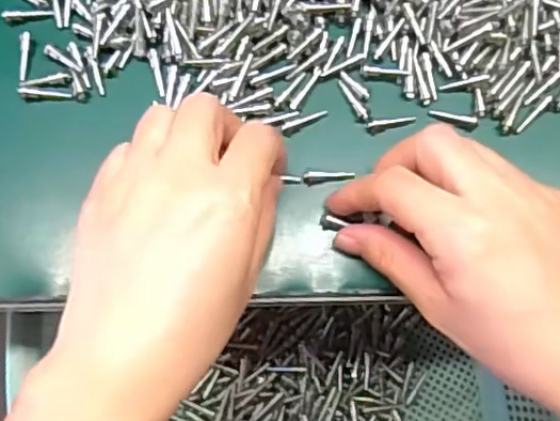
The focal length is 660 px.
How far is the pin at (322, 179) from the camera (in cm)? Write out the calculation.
Edges: (282, 183), (354, 173)
Physical size ≈ 3.4 cm
Size in the image = √((354 − 282)² + (183 − 173)²) = 73 px
Depth = focal length × physical size ÷ size in the image = 660 × 3.4 ÷ 73 = 30.7 cm
